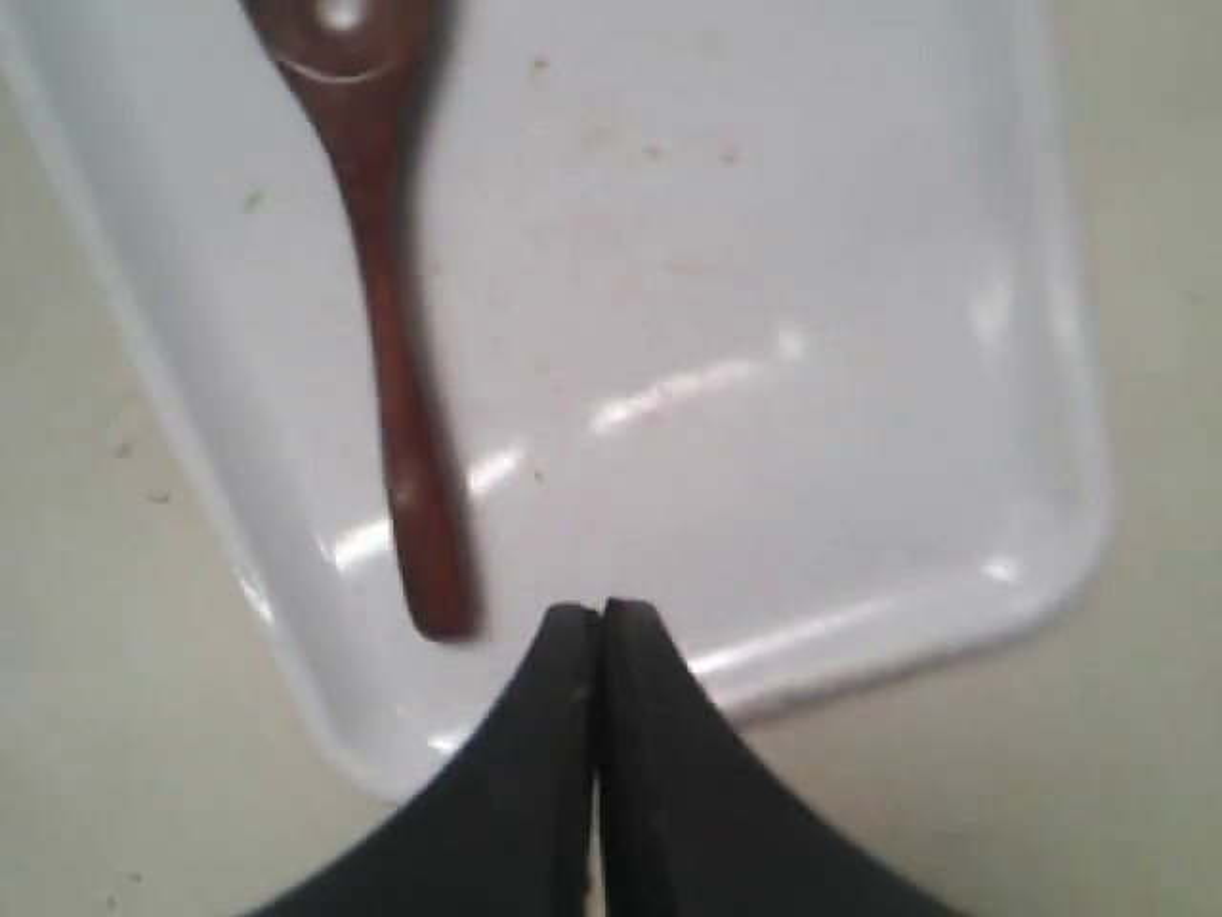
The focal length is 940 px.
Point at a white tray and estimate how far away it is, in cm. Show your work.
Position in the image: (802, 285)
Endpoints: (154, 407), (1081, 279)
Apparent span = sqrt((1081 - 154)**2 + (407 - 279)**2) = 936 px
Actual span ~ 21.1 cm
Distance = focal length * actual span / apparent span = 940 * 21.1 / 936 = 21.2 cm
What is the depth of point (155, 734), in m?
0.236
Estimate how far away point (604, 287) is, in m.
0.207
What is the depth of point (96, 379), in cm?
21.1
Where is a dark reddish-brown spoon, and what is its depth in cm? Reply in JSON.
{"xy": [392, 362], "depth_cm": 20.7}
